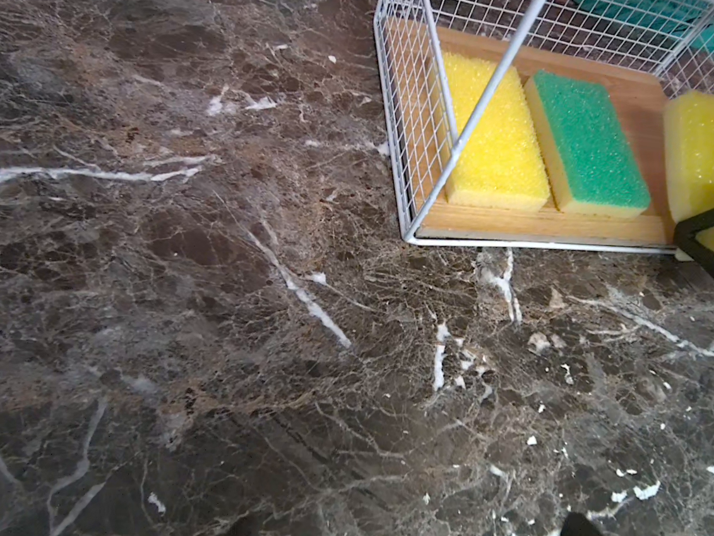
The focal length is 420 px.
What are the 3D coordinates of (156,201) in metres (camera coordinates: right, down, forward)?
(-0.109, -0.033, 0.254)

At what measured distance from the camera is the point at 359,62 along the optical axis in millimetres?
342

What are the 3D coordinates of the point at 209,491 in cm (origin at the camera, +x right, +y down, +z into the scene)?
(-6.4, 9.3, 19.3)

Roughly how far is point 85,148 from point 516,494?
0.297 metres

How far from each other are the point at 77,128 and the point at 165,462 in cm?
18.3

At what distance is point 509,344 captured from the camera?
258 mm

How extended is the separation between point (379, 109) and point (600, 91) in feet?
0.630

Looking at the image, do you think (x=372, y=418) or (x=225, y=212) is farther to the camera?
(x=225, y=212)

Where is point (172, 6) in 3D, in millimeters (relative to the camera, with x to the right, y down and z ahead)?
(-125, -169, 323)

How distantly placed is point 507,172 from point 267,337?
17.9 cm

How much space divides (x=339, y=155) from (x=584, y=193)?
6.76 inches

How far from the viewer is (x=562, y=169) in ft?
0.976

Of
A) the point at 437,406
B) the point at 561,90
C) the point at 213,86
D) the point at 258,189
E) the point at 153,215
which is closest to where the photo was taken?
the point at 437,406

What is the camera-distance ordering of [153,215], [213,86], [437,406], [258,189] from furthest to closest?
1. [213,86]
2. [258,189]
3. [153,215]
4. [437,406]

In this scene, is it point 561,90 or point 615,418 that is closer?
point 615,418

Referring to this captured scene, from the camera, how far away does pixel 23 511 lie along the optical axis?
18.2 centimetres

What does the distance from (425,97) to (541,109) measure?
95mm

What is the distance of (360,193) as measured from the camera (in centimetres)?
28.7

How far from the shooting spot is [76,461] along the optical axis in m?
0.192

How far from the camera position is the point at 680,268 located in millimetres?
320

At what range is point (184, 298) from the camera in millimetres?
232

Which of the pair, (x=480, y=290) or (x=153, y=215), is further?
(x=480, y=290)

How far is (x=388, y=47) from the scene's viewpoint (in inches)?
13.28
